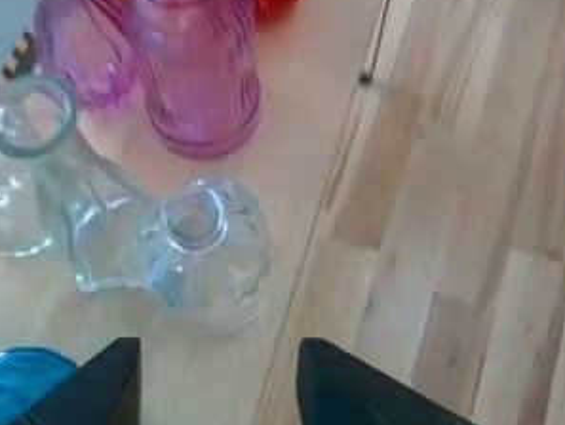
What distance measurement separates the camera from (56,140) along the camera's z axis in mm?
215

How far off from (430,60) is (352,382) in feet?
1.67

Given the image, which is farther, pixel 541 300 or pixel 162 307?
pixel 541 300

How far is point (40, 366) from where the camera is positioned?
0.698 feet

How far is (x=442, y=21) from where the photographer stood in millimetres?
578

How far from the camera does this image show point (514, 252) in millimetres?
487

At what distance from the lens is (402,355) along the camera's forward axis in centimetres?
45.3

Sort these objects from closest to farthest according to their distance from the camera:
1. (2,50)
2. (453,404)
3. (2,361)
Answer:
(2,361), (453,404), (2,50)

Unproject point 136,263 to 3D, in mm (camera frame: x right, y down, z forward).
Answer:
(-78, 27, 317)

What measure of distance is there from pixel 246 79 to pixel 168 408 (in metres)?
0.17

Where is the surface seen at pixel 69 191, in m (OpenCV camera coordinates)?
(-0.092, -0.009, 0.256)

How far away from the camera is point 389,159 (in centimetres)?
52.1

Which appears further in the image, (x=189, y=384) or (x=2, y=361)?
(x=189, y=384)

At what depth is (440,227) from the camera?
495 mm

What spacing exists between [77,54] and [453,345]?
1.050 feet

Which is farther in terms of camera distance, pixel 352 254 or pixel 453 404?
pixel 352 254

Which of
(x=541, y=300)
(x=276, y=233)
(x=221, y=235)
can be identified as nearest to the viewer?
(x=221, y=235)

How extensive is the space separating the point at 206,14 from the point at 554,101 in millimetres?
360

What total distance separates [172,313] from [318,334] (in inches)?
6.71

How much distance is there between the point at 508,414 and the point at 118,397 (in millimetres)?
415

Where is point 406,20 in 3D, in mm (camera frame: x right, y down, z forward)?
(104, -167, 579)

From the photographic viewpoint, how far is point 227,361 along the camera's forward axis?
0.995ft

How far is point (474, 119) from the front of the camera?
0.54 metres
